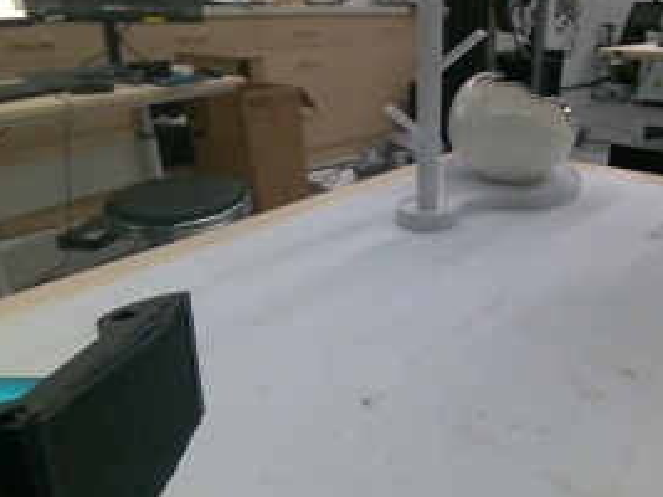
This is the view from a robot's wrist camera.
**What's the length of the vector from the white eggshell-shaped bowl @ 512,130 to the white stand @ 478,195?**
7.0 centimetres.

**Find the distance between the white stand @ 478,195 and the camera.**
53.7 centimetres.

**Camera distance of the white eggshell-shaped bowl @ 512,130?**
52.3 centimetres.

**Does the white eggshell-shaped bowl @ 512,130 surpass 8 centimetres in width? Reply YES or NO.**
YES.

